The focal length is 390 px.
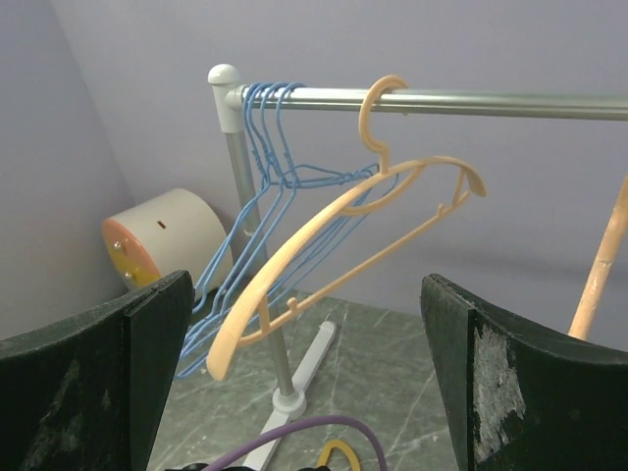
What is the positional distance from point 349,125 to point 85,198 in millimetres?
614

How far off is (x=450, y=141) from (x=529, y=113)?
1.077ft

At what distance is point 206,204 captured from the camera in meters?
0.817

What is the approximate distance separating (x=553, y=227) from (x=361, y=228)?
33.3 centimetres

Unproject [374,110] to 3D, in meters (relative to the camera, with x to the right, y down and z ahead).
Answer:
(0.046, -0.106, 0.334)

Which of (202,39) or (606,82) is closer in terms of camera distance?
(606,82)

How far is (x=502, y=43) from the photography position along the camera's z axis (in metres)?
0.519

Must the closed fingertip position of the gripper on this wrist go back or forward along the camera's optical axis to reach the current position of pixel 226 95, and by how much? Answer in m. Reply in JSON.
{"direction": "forward", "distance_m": 0.224}

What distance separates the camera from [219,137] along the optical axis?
777mm

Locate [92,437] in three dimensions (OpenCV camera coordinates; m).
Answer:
(-0.051, 0.046, 0.085)

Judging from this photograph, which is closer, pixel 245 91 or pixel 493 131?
pixel 245 91

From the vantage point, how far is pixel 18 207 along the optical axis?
72.4 centimetres

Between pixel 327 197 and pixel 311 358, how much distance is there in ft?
1.023

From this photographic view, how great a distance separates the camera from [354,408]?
2.194 ft

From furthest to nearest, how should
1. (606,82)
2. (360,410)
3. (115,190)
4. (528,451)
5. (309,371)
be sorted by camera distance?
(115,190) > (309,371) > (360,410) > (606,82) > (528,451)

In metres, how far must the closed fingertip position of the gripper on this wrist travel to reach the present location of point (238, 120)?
0.287

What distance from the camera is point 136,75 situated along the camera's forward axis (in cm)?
76.0

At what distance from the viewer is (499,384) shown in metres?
0.084

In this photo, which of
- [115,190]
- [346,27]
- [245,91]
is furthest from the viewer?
[115,190]

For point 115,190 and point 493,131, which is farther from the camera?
point 115,190

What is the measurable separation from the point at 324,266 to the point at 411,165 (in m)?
0.498

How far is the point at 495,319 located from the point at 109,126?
3.161 feet

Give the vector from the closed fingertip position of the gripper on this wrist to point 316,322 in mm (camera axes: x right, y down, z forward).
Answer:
(-8, 177, 688)

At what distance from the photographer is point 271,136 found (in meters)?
0.719

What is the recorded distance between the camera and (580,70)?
0.504 metres

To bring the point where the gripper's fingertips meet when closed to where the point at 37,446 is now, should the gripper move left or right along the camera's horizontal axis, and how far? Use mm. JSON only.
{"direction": "left", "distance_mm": 49}

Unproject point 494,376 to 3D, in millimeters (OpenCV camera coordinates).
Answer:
(39, 33, 87)
